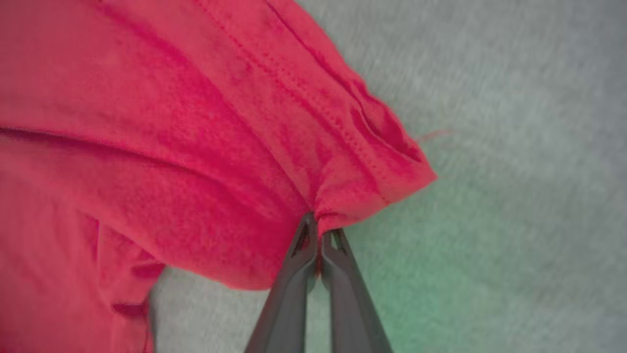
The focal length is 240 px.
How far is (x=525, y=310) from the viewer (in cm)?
8.9

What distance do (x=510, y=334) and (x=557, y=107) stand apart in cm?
8.5

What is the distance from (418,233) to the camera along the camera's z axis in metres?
0.091

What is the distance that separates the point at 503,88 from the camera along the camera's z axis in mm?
81

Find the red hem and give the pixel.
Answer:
(372,162)

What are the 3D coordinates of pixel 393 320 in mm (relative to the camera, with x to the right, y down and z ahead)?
(32, 51, 98)

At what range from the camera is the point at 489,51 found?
0.080 meters

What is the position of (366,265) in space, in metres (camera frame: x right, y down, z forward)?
(0.021, 0.028, 0.096)

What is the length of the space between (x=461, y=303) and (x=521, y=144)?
0.062 metres

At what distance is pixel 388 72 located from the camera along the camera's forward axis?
86 mm

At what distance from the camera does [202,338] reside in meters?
0.117

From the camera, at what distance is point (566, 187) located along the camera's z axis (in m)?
0.081

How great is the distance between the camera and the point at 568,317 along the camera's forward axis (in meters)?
0.087

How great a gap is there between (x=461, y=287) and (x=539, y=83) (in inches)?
3.02
